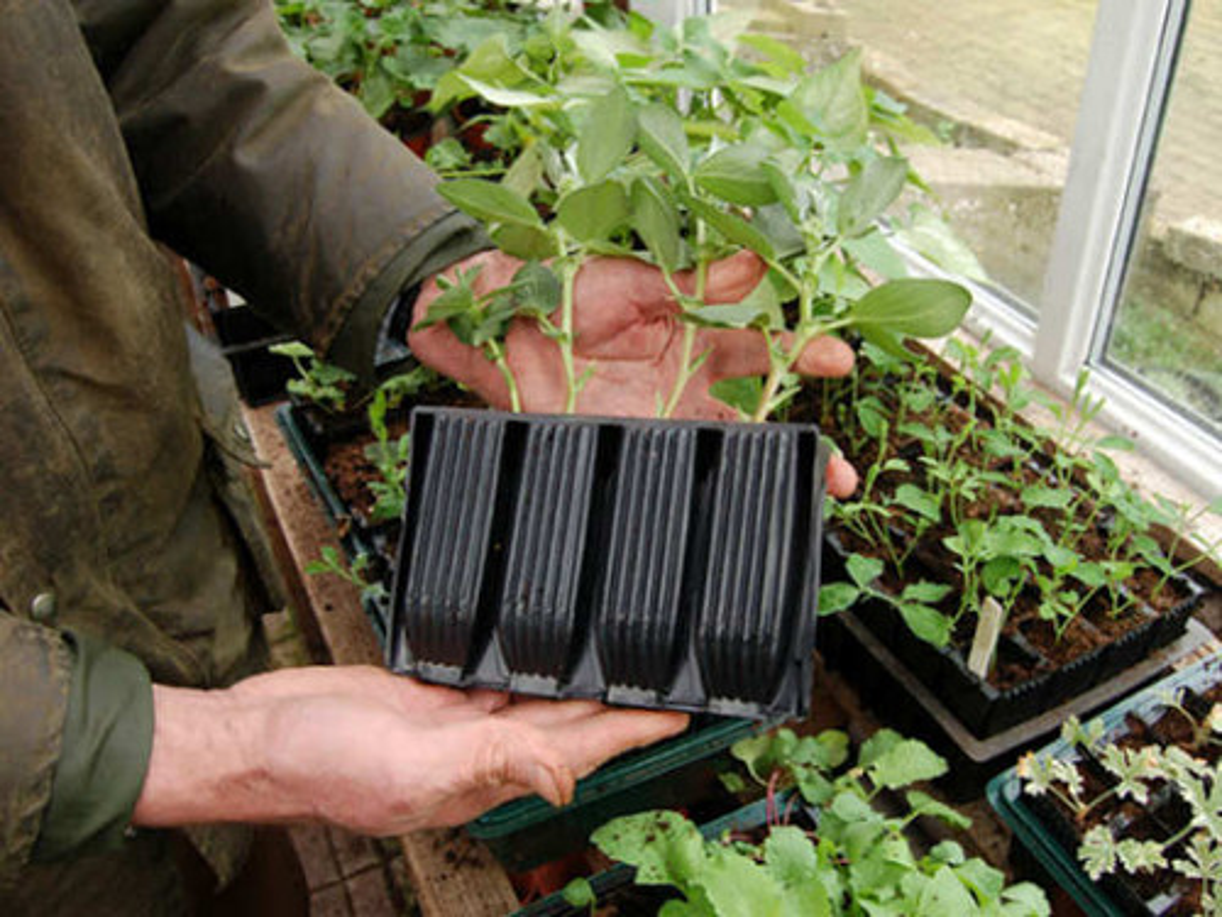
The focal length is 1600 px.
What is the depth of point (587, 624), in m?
0.614
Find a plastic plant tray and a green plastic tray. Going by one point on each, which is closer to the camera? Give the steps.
Plastic plant tray: pixel (612, 561), depth ≈ 61.1 cm
Green plastic tray: pixel (614, 793), depth ≈ 67.2 cm
Depths: 61.1 < 67.2
Closer to the camera: plastic plant tray
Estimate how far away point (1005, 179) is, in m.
0.890
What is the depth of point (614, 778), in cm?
66.0
